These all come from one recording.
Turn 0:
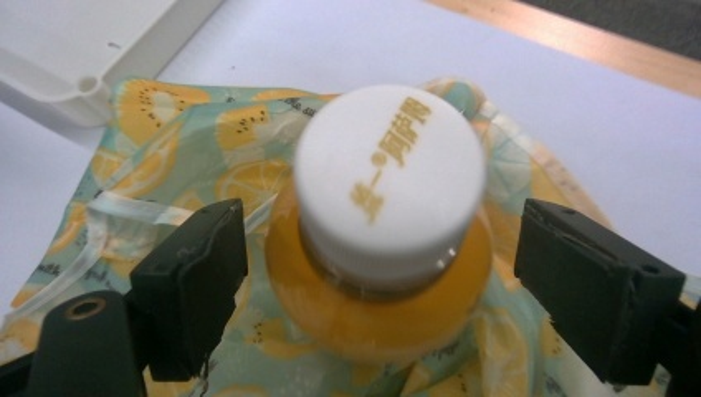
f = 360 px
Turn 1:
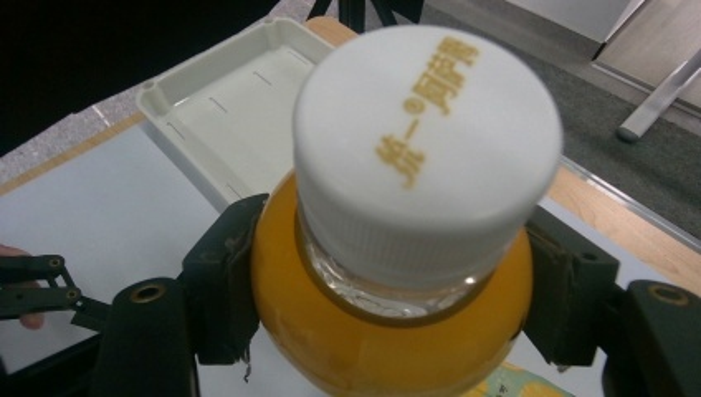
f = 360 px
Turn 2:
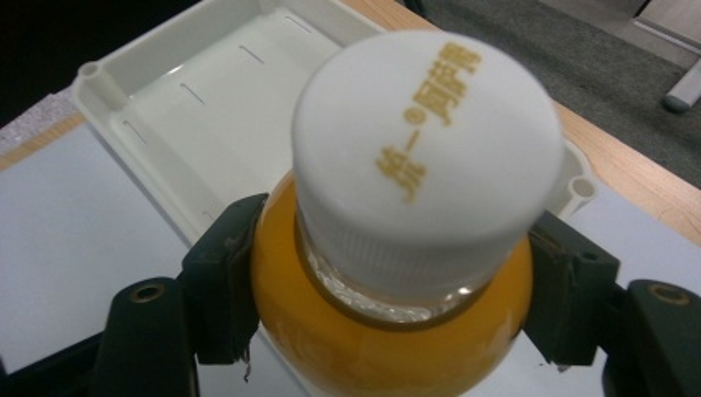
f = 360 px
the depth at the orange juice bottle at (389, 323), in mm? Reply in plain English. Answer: It's about 65 mm away.
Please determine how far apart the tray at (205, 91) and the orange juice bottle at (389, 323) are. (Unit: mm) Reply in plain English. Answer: It's about 294 mm.
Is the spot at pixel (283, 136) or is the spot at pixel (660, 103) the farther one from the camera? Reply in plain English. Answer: The spot at pixel (660, 103), by depth.
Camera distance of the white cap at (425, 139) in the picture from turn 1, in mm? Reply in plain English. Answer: Close to 47 mm.
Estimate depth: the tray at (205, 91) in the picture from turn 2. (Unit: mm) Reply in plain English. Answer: It's 304 mm away.
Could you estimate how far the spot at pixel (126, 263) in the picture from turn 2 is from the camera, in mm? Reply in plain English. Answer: The camera is 239 mm from the spot at pixel (126, 263) in the picture from turn 2.
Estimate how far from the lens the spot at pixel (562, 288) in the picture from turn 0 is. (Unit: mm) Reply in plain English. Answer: Approximately 78 mm.
